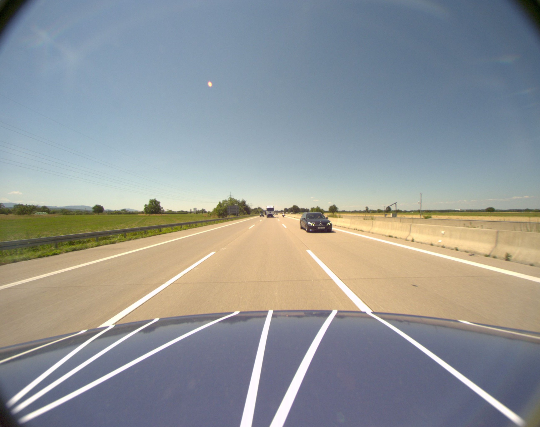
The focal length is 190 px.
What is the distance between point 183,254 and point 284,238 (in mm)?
5857

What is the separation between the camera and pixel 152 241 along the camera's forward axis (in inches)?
484

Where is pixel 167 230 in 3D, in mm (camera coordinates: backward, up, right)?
(-20071, -1625, -10991)

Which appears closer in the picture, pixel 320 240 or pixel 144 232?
pixel 320 240

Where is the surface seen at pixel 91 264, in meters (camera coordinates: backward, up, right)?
(-6.82, -1.76, -6.47)

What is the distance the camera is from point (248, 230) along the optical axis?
718 inches

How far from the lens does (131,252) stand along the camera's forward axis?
8.89m

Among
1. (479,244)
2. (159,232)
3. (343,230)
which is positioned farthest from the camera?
(159,232)

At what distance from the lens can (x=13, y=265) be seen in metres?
6.79

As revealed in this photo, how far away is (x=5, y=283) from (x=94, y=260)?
2.34 meters

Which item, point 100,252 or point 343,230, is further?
point 343,230

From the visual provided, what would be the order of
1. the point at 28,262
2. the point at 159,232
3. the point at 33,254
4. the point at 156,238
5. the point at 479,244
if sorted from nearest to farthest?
the point at 479,244, the point at 28,262, the point at 33,254, the point at 156,238, the point at 159,232

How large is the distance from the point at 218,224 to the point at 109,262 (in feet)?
76.6

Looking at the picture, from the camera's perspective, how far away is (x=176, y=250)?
894 cm

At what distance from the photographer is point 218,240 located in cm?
1202

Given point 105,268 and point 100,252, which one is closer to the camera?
point 105,268

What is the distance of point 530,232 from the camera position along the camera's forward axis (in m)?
6.55

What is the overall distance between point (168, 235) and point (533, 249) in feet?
62.8

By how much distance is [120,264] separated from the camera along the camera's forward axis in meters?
6.65

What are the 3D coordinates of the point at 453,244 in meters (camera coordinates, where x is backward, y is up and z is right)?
(-6.99, -1.04, 6.70)

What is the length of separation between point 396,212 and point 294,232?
38.7 meters

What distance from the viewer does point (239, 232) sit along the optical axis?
16136mm

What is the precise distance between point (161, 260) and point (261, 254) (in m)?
3.76
